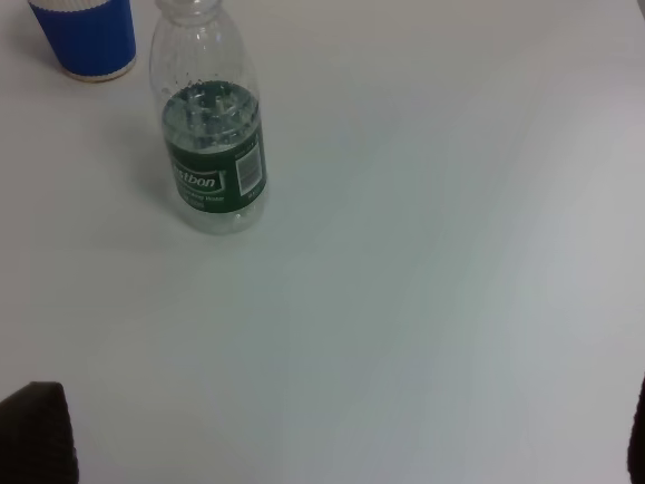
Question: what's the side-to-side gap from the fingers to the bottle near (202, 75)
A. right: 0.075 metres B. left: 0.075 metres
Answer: B

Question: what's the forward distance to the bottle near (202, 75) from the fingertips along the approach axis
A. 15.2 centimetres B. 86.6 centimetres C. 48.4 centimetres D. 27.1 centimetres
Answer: D

